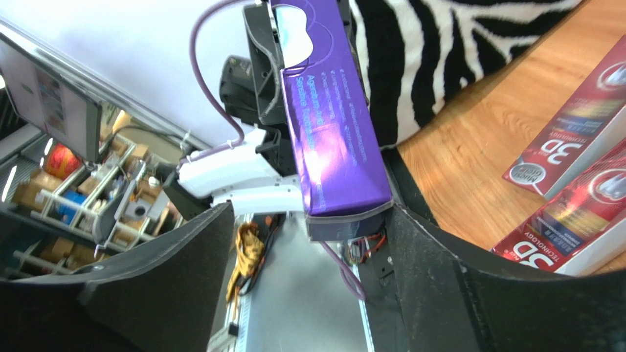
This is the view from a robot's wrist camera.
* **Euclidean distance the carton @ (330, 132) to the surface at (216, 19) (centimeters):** 59.9
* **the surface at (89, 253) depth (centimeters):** 406.9
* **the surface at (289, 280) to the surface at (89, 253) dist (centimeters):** 446.6
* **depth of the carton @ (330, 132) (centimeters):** 15.5
